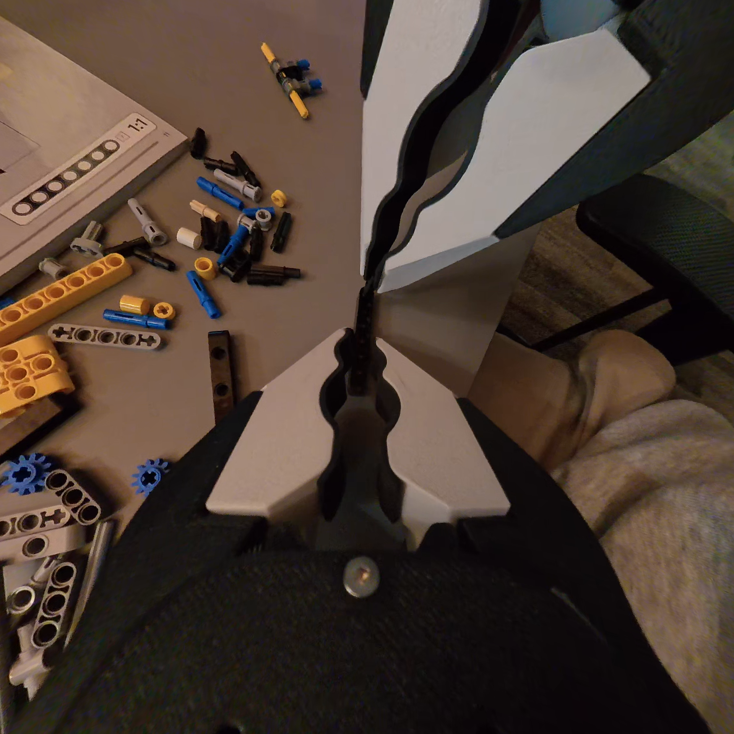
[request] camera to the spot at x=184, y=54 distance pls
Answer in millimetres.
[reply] Its depth is about 179 millimetres.
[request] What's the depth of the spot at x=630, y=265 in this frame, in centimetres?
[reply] It's roughly 23 centimetres from the lens.
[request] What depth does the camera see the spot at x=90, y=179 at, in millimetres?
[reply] Roughly 141 millimetres from the viewpoint.
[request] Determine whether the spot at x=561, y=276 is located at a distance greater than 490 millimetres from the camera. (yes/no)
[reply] yes
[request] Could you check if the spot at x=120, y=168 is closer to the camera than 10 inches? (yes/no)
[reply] yes
